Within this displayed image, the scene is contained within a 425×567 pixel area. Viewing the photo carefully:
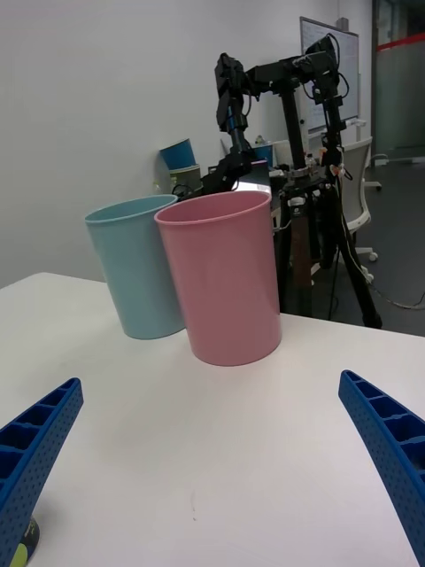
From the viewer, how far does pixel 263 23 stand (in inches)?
114.76

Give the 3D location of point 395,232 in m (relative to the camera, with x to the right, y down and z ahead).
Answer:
(1.770, -0.509, 3.279)

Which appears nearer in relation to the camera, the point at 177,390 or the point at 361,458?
the point at 361,458

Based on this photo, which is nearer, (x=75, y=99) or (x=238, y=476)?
(x=238, y=476)

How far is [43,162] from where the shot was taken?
157.9 centimetres

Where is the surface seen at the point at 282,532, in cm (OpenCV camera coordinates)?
(6.3, 21.0, 29.3)

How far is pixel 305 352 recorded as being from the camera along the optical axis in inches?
20.11

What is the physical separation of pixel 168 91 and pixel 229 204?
1.936 m

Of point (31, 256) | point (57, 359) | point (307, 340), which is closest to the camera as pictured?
point (307, 340)

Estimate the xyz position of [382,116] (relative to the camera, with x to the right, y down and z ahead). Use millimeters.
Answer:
(3045, -2985, 6046)

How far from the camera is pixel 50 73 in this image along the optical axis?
1558 mm

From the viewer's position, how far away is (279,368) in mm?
487

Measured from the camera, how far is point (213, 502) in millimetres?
328

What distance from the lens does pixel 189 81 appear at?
227.0 cm

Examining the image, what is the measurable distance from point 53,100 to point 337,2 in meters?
4.424

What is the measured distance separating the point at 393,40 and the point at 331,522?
754.3 centimetres

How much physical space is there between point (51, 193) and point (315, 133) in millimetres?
2647

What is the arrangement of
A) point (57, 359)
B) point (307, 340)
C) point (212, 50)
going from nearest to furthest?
point (307, 340) < point (57, 359) < point (212, 50)

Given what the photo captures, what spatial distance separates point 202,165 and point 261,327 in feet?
7.165

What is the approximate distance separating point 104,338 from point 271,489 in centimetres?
42.1

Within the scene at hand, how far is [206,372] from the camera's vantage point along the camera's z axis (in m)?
0.508

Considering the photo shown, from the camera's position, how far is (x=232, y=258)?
0.435 meters

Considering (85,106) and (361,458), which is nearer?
(361,458)
